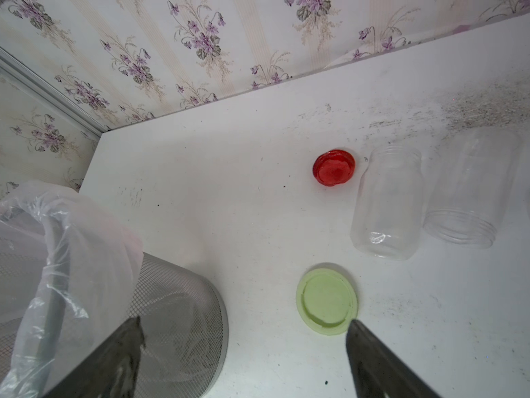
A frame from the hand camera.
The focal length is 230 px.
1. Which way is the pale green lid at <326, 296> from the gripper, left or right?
right
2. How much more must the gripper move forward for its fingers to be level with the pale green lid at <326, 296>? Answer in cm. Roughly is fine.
approximately 17 centimeters
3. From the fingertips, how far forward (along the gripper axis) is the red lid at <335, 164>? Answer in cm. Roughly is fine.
approximately 31 centimeters
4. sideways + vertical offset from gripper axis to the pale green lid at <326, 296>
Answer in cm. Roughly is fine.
12 centimeters to the right, 16 centimeters down
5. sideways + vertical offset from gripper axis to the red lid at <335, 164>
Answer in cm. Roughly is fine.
15 centimeters to the right, 3 centimeters down
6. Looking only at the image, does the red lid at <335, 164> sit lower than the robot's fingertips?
no
